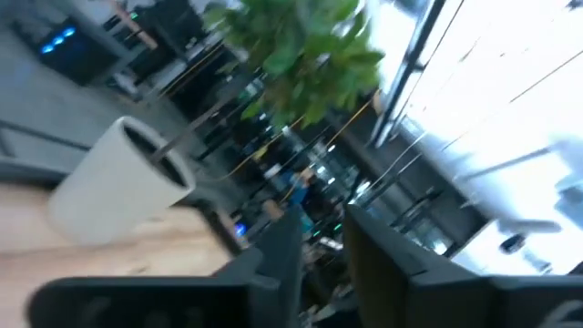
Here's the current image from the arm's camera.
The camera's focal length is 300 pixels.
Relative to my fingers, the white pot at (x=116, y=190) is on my left.
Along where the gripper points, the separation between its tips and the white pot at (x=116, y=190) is 23 cm.
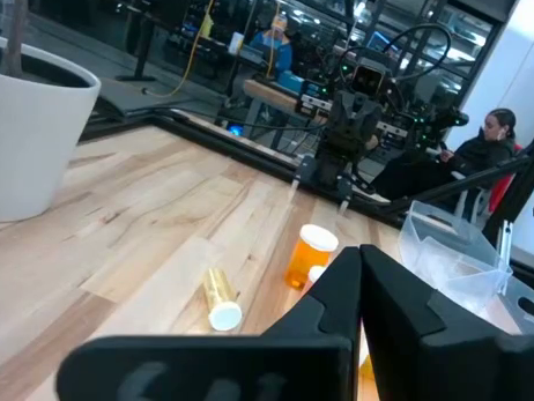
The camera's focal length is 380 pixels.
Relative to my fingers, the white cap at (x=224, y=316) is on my left.
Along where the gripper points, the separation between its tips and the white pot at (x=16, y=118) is 20 cm.
